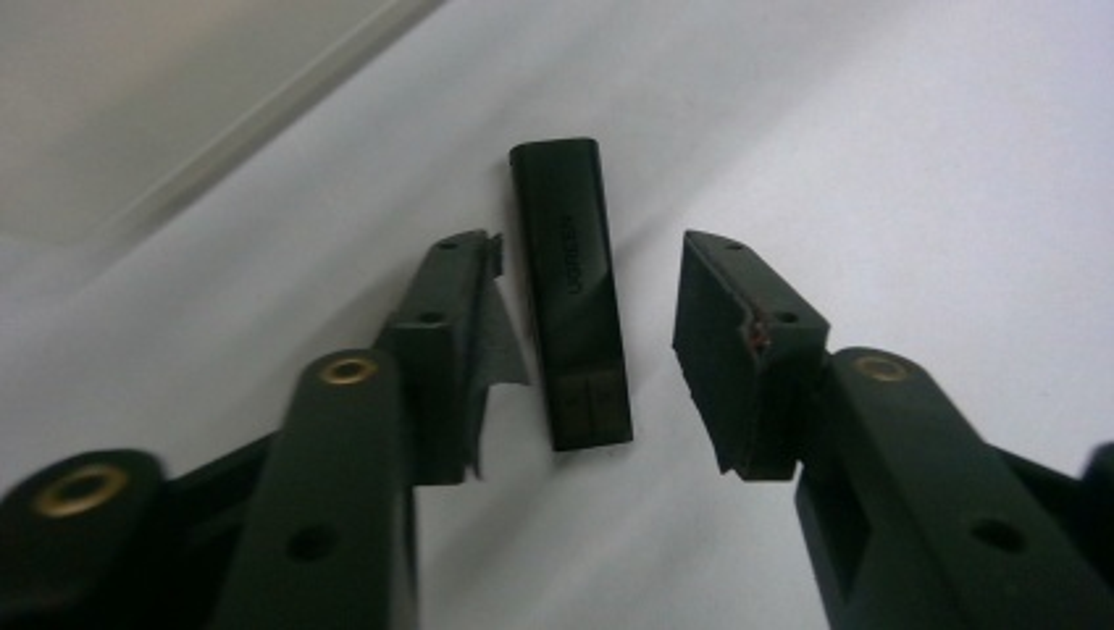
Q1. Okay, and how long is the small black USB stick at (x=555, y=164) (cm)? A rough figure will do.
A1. 6 centimeters

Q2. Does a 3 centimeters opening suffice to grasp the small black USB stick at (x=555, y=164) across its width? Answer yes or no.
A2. yes

